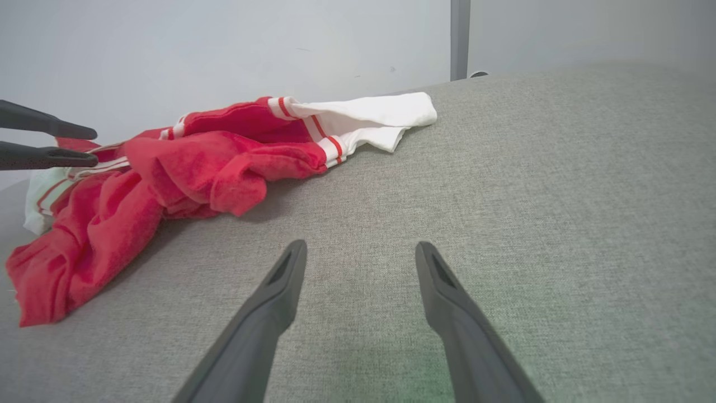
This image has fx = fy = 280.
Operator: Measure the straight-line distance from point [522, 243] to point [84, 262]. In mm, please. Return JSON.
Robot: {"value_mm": 289}
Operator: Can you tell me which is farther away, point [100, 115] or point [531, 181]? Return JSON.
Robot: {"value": "point [100, 115]"}
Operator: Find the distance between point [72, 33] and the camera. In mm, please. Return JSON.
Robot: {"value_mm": 444}
